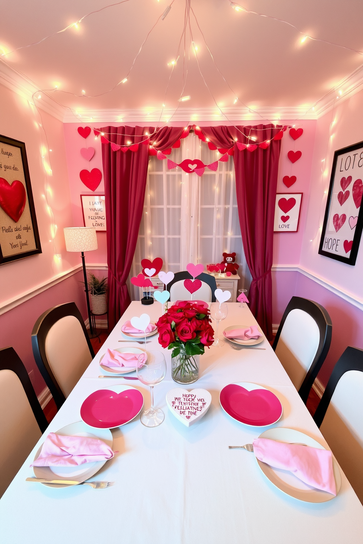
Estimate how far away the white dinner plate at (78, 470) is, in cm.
69.2
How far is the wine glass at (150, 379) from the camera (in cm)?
85.3
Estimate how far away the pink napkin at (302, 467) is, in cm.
70.4
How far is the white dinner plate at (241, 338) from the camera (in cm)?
135.3
